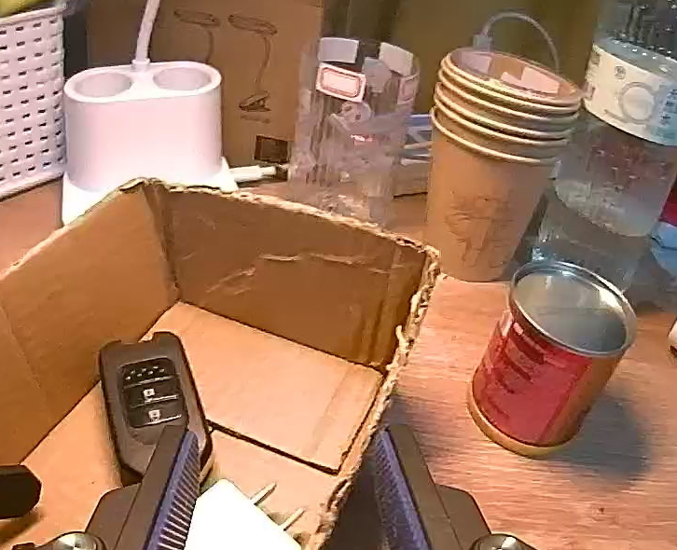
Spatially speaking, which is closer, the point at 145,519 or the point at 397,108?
the point at 145,519

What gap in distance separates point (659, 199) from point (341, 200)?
0.560 ft

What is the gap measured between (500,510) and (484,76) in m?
0.187

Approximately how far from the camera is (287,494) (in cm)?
19.4

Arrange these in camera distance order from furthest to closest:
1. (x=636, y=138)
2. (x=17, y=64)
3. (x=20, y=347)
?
(x=17, y=64), (x=636, y=138), (x=20, y=347)

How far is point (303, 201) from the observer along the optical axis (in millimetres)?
310

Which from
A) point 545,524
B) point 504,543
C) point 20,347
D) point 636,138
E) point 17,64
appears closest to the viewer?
point 504,543

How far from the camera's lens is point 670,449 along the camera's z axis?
0.769 feet

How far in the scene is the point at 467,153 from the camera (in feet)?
0.878

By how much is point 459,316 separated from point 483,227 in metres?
0.047

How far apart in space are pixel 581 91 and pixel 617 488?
0.188m

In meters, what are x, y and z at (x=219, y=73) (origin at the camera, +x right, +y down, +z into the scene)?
(-0.072, -0.126, 0.338)

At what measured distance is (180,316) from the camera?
25.7cm

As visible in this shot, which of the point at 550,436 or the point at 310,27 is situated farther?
the point at 310,27

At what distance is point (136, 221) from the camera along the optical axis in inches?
8.97

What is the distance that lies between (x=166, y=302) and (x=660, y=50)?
25.8cm

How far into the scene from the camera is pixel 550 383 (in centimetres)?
20.2

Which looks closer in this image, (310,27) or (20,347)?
(20,347)

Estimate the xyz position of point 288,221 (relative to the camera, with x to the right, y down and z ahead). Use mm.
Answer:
(-19, -21, 222)

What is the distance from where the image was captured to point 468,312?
11.63 inches

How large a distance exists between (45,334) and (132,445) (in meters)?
0.053

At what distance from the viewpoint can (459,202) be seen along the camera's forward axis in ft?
0.942

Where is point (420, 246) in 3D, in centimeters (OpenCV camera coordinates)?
(2.9, -1.0, 20.3)
